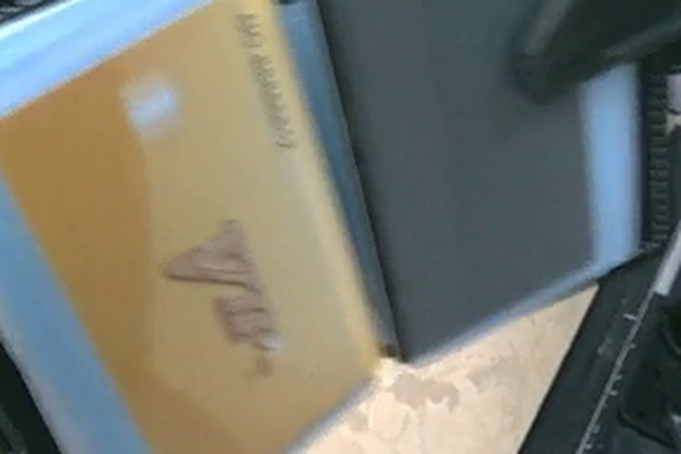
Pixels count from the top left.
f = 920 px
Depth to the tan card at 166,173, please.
About 15.3cm

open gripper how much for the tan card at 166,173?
About 5.2cm

